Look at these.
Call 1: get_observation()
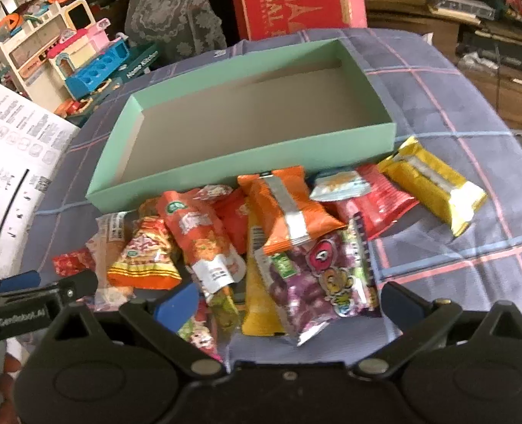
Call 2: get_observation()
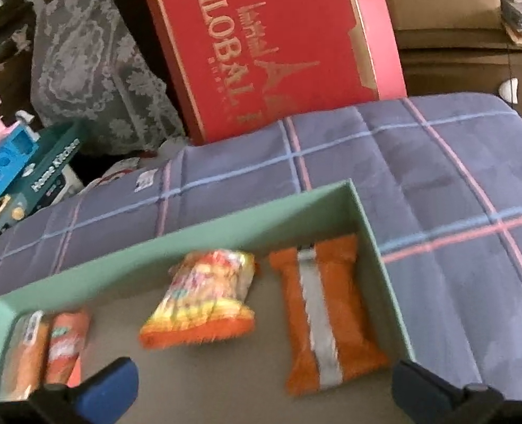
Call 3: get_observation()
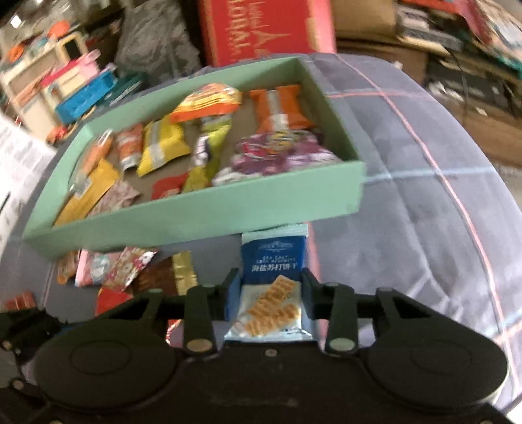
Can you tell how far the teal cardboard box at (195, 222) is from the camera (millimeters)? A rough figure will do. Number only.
178
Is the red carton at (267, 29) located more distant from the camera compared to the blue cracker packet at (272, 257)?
Yes.
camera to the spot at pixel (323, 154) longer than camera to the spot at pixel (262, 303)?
Yes.
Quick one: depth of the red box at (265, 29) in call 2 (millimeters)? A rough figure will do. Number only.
511
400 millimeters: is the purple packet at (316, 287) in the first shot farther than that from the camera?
No.
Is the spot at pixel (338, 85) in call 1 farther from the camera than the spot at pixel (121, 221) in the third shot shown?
Yes.
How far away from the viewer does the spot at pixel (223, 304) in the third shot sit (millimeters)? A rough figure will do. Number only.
91
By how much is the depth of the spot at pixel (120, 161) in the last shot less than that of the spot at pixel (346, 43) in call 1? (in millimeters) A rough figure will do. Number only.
198
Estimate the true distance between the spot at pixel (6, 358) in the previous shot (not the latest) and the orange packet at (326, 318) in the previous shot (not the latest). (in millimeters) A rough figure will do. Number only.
310
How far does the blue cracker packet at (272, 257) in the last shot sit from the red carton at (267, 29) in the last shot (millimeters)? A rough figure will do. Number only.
586
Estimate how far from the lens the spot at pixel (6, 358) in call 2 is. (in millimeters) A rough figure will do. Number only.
310
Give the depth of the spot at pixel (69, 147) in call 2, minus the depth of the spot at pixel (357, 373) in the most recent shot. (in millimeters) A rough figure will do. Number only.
870
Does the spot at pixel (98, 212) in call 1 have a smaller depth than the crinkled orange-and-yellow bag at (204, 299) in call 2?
No.
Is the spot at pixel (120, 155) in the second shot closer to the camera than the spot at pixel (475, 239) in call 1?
No.
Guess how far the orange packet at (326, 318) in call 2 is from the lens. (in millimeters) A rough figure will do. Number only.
247
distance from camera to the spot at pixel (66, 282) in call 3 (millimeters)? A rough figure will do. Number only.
194
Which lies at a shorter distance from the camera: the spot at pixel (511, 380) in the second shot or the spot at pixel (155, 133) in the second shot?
spot at pixel (511, 380) in the second shot
